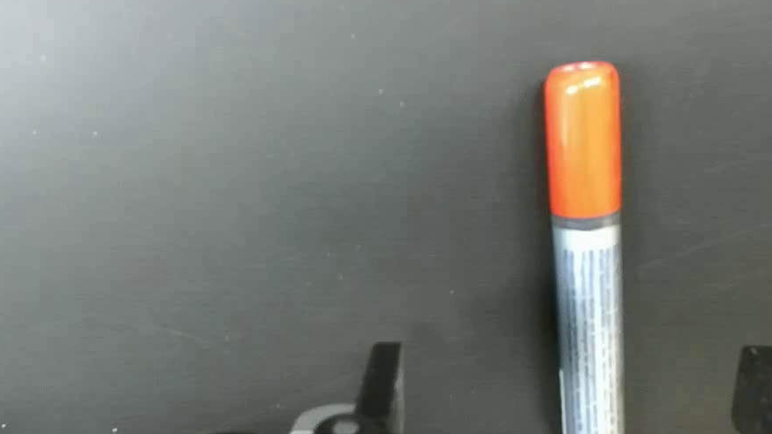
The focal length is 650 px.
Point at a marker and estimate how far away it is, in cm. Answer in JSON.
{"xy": [580, 87], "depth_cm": 15.6}
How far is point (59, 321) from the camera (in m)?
0.188
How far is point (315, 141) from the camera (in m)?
0.172
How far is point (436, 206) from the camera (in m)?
0.181
